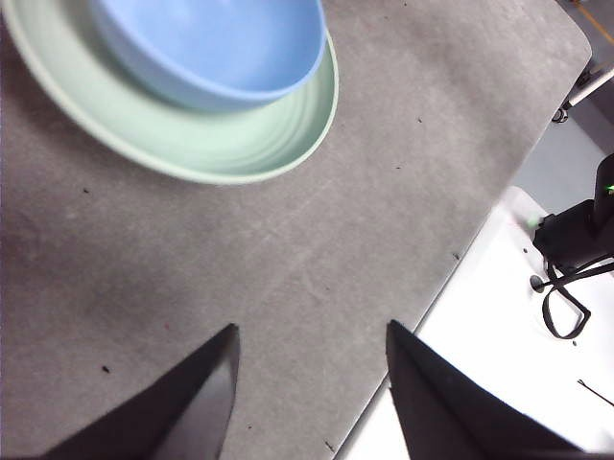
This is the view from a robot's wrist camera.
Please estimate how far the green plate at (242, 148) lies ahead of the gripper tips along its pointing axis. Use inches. 9.8 inches
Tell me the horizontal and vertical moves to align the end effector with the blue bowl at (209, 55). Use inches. 3.2 inches left, 3.1 inches up
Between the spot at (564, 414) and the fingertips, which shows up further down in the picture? the spot at (564, 414)
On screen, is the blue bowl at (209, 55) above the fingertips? yes
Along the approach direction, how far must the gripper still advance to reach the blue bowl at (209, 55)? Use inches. 10.2 inches
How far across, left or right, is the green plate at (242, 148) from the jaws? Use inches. 2.3 inches left
